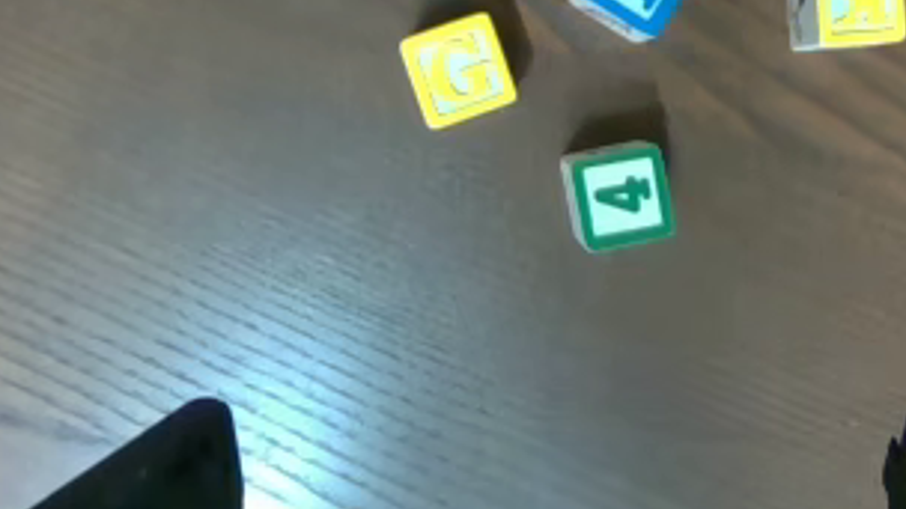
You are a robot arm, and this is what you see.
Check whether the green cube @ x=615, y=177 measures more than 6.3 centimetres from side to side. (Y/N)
N.

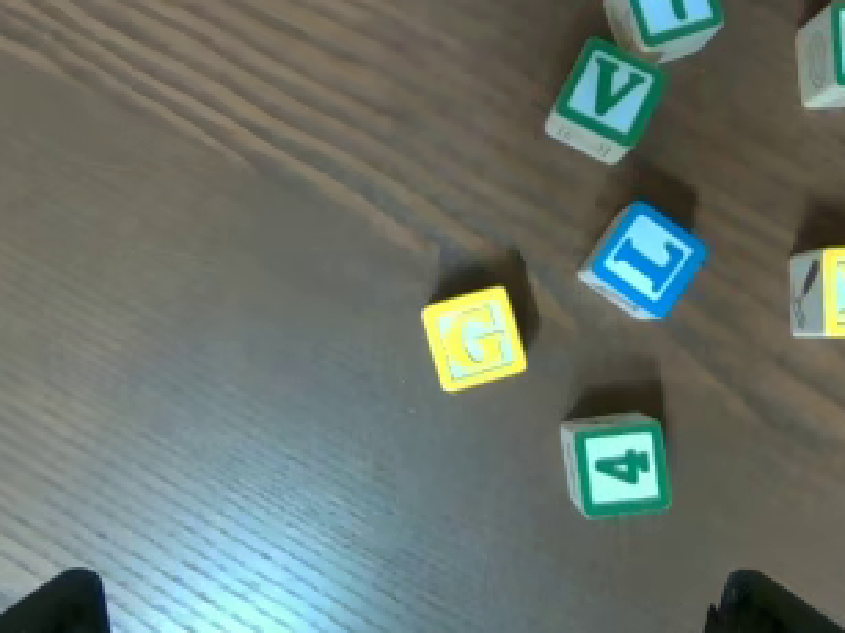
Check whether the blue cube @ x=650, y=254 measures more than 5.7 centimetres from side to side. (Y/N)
N.

